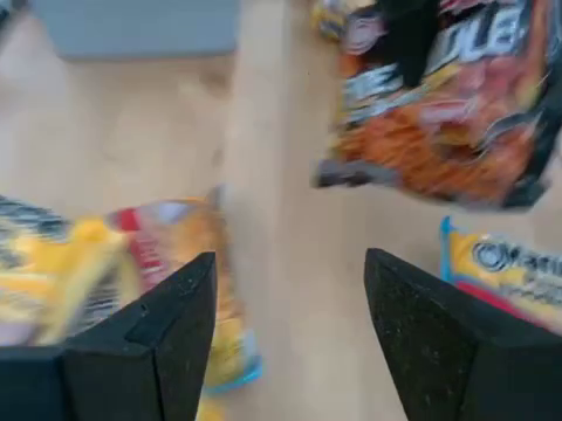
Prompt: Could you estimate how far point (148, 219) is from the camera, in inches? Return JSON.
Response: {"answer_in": 9.0}

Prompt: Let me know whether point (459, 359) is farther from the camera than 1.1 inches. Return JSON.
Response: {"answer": true}

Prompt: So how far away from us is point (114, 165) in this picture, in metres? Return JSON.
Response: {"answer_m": 0.288}

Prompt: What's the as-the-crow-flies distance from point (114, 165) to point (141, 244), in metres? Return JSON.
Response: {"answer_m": 0.099}

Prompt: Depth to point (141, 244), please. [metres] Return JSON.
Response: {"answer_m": 0.220}

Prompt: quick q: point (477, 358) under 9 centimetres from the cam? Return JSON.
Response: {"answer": true}

